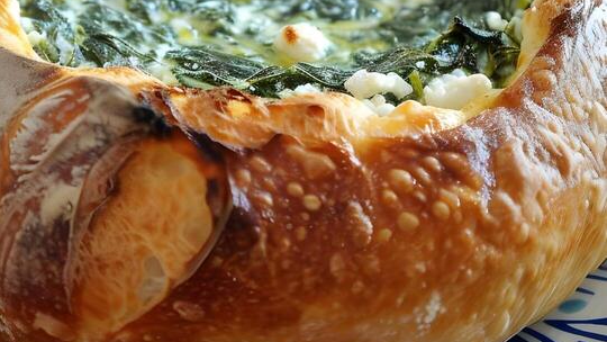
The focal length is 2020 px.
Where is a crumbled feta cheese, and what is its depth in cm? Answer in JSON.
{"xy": [455, 89], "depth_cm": 57.8}
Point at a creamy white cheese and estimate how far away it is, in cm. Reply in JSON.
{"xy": [377, 84], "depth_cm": 57.7}
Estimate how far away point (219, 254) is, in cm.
53.1
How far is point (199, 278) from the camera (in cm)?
53.1
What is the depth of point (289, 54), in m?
0.599
